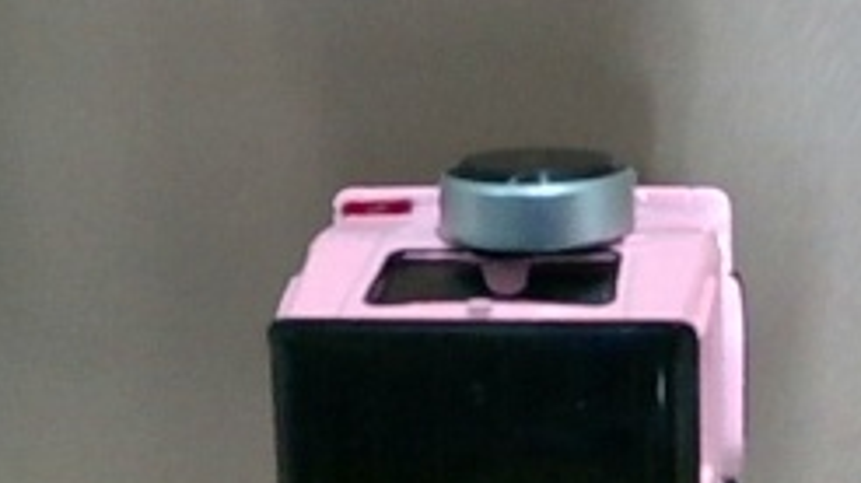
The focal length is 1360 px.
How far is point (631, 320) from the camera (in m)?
0.125
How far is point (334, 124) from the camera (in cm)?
20.5
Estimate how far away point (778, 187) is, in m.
0.204
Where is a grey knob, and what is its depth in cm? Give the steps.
Pixel: (505, 201)
Opposite edges: (442, 201), (631, 201)
Apparent span = 631 - 442 = 189 px
True span ≈ 1.9 cm
Distance from the camera = focal length · true span / apparent span = 1360 · 1.9 / 189 = 13.7 cm
